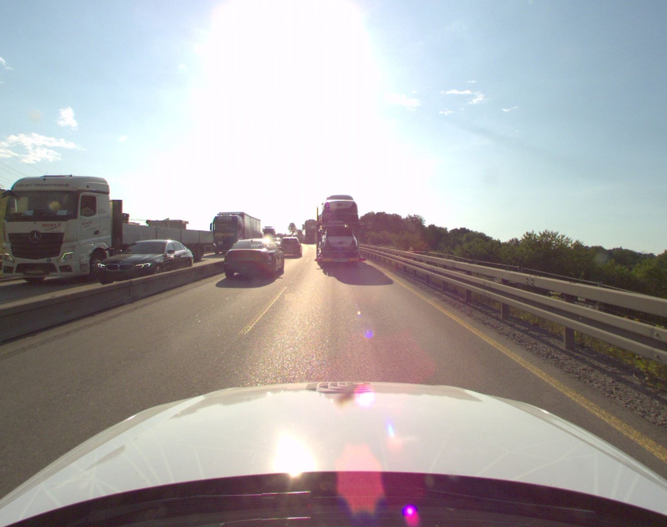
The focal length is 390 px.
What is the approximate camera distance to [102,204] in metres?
14.2

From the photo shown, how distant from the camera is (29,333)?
640 cm

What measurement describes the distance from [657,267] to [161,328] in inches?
2251

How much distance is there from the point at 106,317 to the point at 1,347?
6.83 feet

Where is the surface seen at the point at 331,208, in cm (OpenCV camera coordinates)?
(-8, -268, 1923)

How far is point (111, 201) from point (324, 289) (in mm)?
9899

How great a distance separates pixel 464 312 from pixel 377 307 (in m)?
1.75

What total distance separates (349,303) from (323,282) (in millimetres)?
4230

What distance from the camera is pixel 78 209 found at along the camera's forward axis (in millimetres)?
12964

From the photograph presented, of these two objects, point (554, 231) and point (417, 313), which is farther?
point (554, 231)

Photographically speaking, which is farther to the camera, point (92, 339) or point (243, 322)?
point (243, 322)

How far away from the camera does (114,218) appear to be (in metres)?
15.4

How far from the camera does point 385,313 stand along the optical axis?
7888 mm

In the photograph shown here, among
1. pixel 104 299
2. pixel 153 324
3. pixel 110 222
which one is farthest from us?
pixel 110 222

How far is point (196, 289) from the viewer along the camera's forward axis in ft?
38.5

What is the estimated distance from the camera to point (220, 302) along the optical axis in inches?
361

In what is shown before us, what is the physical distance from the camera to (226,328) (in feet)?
22.2

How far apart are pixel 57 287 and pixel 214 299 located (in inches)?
245

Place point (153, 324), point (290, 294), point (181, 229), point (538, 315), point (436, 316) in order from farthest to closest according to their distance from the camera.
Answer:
point (181, 229)
point (290, 294)
point (436, 316)
point (153, 324)
point (538, 315)

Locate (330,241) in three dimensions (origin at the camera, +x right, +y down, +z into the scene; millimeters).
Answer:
(-167, -1101, 19378)

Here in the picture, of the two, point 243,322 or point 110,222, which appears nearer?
point 243,322

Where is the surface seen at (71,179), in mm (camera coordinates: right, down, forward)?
(-8784, -2788, 13000)

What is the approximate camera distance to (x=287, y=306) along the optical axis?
8.77 m
